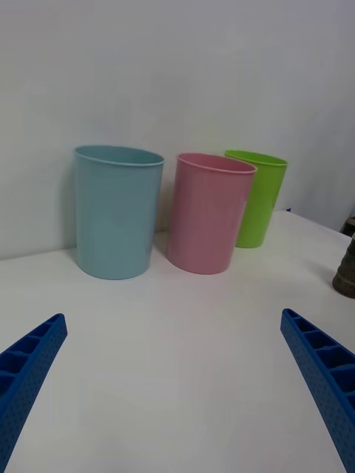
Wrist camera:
the lime green bin at (265, 186) distance from the light blue bin at (116, 199):
368 mm
lens-to-bottle distance:
568 mm
the pink bin at (208, 204) longest visible dimension:
258 mm
the light blue bin at (116, 199) width across:
133 mm
the light blue bin at (116, 199) compared to the lime green bin at (265, 186), nearer:
the light blue bin
breadth of the pink bin at (208, 204):
134 mm
the pink bin at (208, 204) depth estimate:
515 mm
